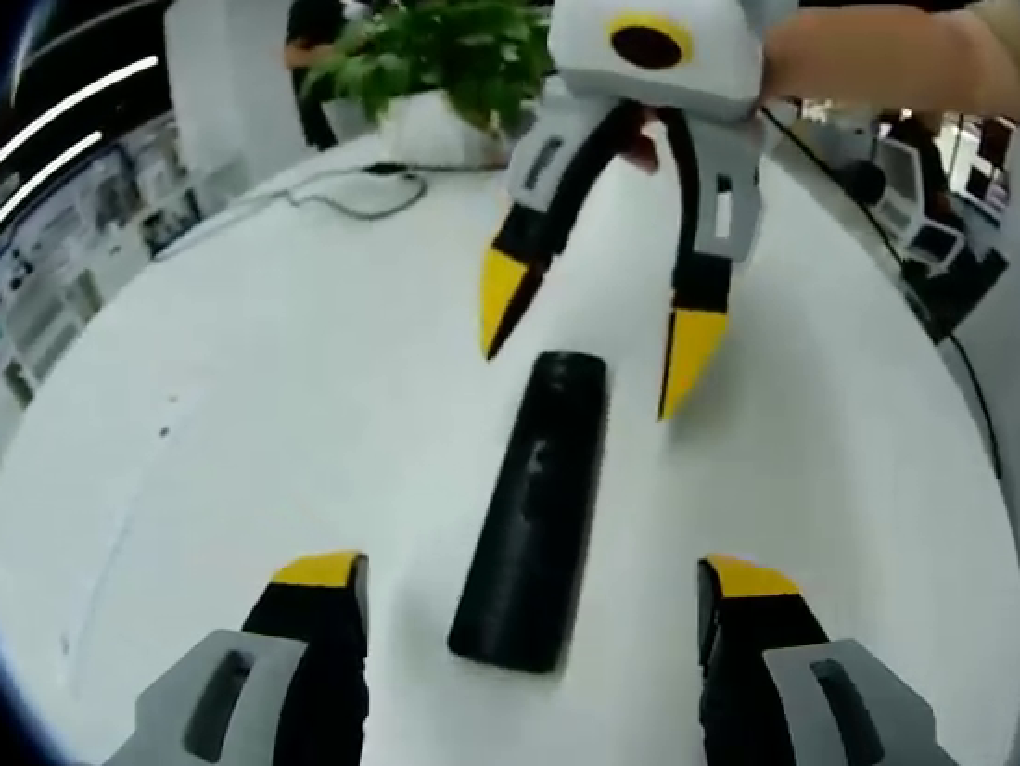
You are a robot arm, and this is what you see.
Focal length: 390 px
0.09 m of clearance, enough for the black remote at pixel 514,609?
Yep.
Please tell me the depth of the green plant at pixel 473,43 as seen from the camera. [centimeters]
35.6 cm.
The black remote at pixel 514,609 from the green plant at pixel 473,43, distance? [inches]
21.2 in.
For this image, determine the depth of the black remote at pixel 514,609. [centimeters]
11.8 cm.
